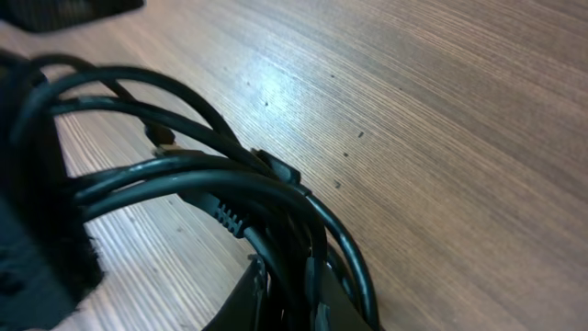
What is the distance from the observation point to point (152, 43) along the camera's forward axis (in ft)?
1.349

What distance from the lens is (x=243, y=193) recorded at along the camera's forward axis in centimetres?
8.9

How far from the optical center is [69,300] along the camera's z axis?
93 mm

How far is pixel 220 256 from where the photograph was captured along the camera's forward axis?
0.301 m

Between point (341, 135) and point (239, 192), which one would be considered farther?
point (341, 135)

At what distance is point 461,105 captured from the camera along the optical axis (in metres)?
0.268

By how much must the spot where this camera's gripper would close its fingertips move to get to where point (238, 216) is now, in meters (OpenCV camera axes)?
(-0.017, -0.018, 0.000)

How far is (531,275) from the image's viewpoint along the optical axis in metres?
0.223

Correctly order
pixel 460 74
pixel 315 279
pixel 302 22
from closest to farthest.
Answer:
1. pixel 315 279
2. pixel 460 74
3. pixel 302 22

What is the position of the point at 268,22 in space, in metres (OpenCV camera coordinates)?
(-0.027, -0.172, 0.358)

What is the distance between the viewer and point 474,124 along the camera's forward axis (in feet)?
0.856

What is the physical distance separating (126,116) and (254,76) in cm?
18.4

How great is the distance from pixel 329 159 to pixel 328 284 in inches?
8.79

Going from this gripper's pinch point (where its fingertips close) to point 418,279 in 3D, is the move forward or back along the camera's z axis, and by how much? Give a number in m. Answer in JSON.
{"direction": "forward", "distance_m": 0.150}

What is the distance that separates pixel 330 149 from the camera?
0.969 ft

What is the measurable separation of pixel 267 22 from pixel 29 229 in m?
0.335

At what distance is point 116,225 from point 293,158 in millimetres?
229

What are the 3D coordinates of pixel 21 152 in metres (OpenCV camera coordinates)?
(-0.088, -0.004, 0.096)

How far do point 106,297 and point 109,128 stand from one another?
0.210 meters

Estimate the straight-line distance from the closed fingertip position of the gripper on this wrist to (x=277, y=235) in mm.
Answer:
13

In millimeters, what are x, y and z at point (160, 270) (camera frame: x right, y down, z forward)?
(-141, 114, 319)

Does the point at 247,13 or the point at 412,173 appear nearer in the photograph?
the point at 412,173

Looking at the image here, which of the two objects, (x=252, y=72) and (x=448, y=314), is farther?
(x=252, y=72)

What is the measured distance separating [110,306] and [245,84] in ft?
0.955

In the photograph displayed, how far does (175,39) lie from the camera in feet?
1.309

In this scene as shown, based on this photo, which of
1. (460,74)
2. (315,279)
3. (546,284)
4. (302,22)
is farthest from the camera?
(302,22)

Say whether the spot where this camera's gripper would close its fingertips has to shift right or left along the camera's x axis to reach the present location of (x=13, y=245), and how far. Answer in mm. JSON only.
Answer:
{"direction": "left", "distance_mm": 82}
